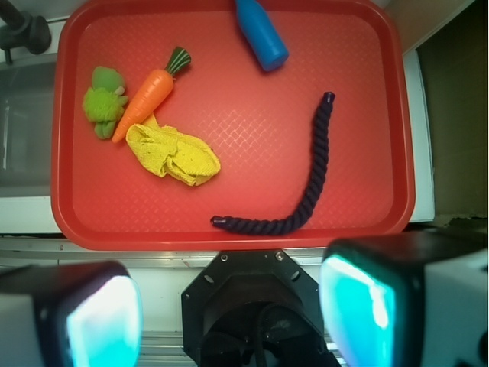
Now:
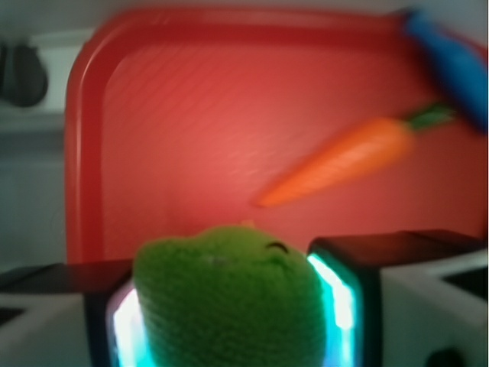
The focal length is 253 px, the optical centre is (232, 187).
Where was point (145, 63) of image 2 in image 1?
[99, 25]
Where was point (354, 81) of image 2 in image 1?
[207, 26]
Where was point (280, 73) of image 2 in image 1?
[166, 25]
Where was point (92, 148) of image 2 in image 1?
[70, 66]
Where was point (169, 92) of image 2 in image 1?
[110, 38]
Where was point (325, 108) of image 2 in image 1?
[191, 41]
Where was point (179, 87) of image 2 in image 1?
[115, 35]
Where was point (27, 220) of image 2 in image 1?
[33, 117]
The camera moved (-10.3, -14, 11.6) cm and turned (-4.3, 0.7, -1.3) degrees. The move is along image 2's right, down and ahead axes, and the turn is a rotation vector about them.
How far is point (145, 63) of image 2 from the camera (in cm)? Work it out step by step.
Match in image 1: (99, 25)
Lens distortion: too large to triangulate
Depth by eye ~ 14.6 cm
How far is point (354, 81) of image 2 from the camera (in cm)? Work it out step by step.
Match in image 1: (207, 26)
Lens distortion: small
Corrected for the turn = (207, 26) rotated by (4.3, -0.7, 1.3) degrees = (207, -3)
Parallax in x = 207 - 354 = -147 px
Pixels from centre = 207 - 232 = -25 px
Depth = (focal length * move right - pixels from centre * move ahead) / parallax = (253 * (-10.3) - (-25) * 11.6) / (-147) = (-2605.9 - (-290)) / (-147) = -2315.9 / (-147) = 15.8 cm
